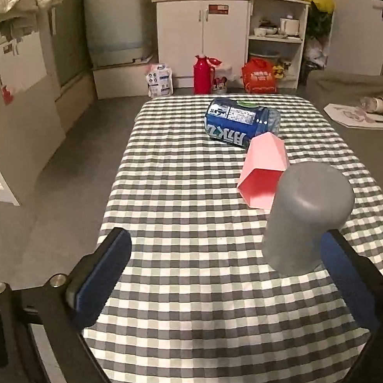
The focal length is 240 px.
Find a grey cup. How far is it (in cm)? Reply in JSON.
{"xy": [306, 215], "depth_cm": 16.8}
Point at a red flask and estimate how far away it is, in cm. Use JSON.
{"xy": [201, 75], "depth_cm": 150.5}
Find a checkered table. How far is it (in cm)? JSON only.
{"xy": [195, 208], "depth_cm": 28.9}
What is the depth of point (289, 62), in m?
1.957
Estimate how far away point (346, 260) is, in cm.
7.9
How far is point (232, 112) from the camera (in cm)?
35.9
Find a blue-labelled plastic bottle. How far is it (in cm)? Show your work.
Position in the image: (240, 122)
Opposite edges: (237, 146), (246, 105)
Apparent size = sqrt((246 - 237)^2 + (146 - 105)^2) = 42 px
Physical size ≈ 6.6 cm
Depth = focal length * physical size / apparent size = 240 * 6.6 / 42 = 37.7 cm
